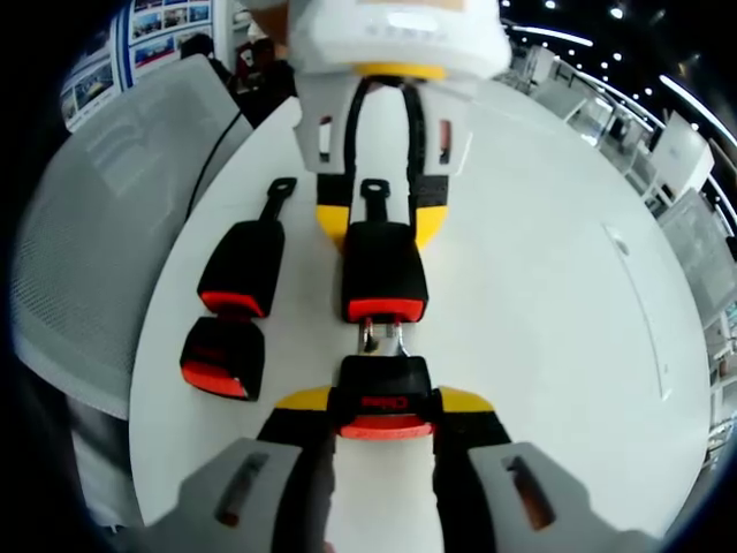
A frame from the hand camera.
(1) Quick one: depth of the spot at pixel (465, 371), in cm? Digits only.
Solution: 14.3
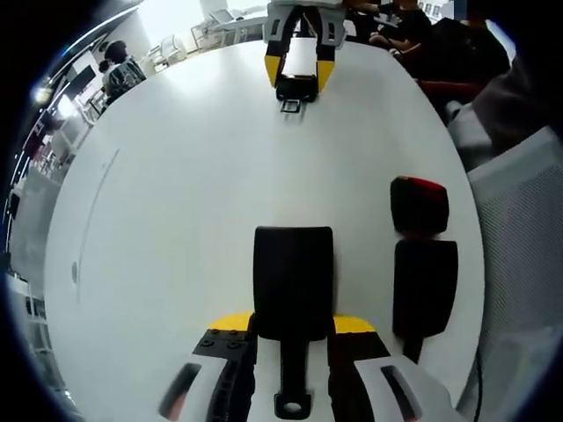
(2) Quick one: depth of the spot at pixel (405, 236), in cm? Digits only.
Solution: 13.8
